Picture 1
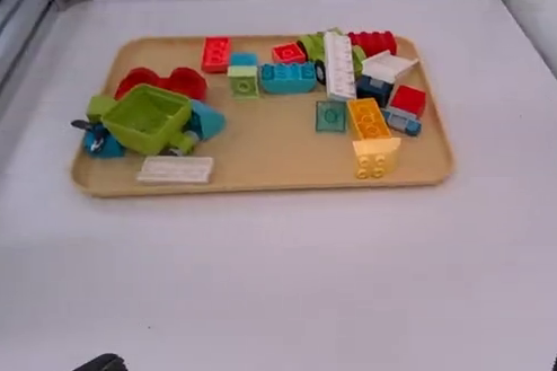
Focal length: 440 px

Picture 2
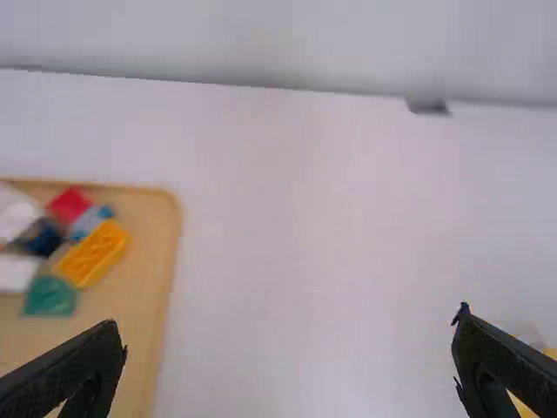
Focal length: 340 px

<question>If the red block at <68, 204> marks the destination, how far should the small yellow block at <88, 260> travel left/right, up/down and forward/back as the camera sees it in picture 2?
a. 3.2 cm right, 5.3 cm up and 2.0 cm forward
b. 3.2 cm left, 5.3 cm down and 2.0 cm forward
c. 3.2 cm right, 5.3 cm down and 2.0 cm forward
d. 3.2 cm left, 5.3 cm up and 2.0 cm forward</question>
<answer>d</answer>
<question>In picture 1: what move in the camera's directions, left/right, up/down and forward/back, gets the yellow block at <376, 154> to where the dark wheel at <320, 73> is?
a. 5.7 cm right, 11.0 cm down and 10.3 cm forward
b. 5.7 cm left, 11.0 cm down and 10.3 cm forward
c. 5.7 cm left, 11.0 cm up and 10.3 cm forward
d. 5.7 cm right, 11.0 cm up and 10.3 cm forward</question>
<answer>c</answer>
